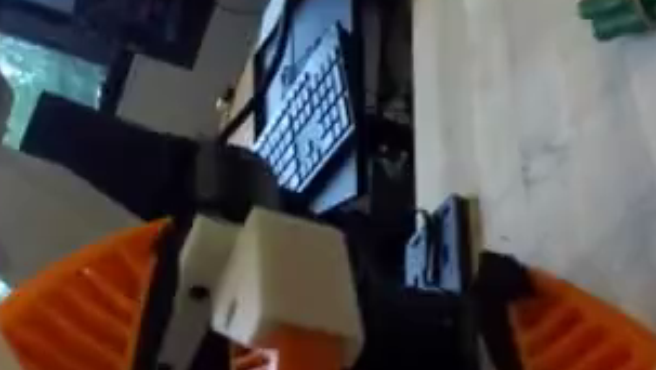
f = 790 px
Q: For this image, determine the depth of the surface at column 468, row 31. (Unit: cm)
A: 61.7 centimetres
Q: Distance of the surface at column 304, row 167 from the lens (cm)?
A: 86.9 centimetres
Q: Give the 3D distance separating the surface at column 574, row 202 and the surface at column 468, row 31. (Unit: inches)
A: 9.7 inches
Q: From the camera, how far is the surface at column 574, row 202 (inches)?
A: 16.1 inches
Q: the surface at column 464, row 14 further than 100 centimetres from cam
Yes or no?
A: No
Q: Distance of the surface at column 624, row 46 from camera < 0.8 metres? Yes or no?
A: Yes
